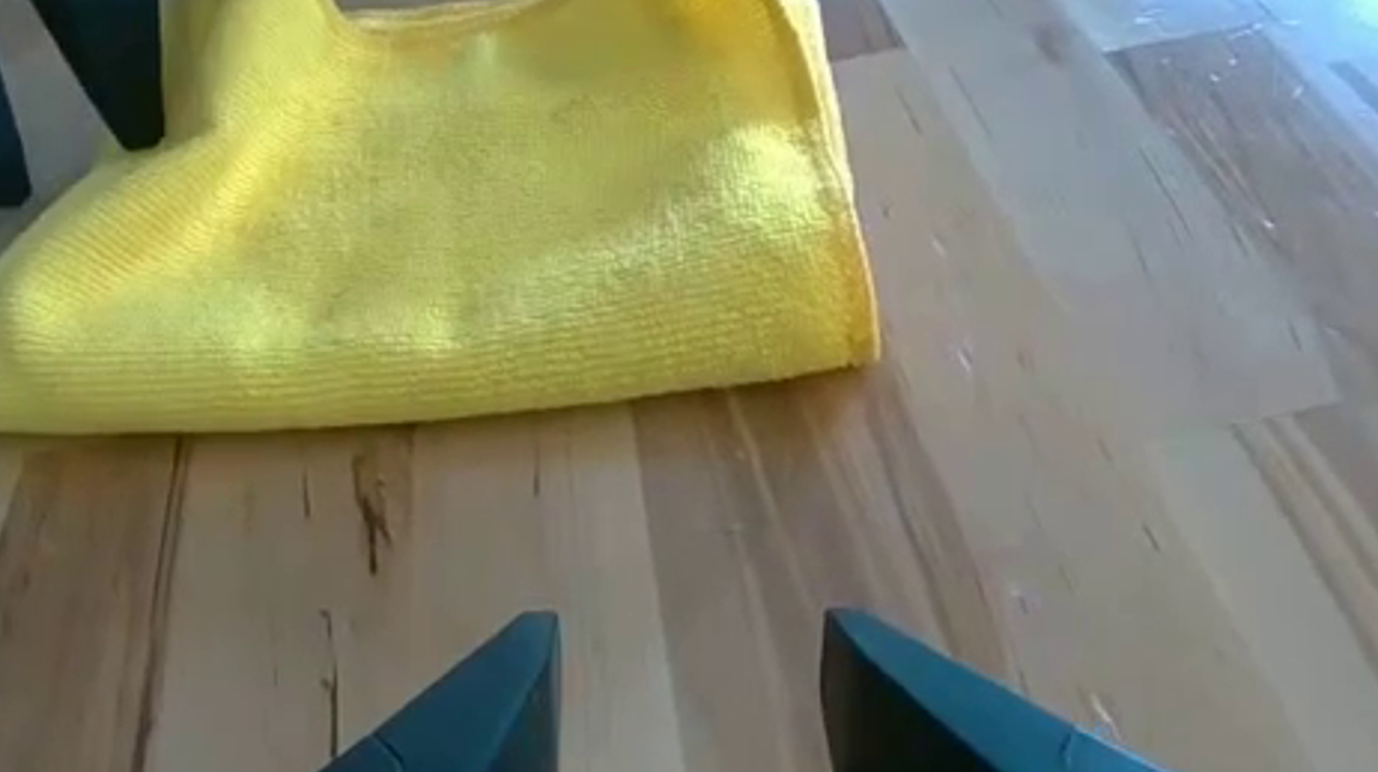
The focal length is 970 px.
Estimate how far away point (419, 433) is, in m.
0.198
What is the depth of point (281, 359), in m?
0.191
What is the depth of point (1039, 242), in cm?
20.6
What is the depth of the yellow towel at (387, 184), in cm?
21.2
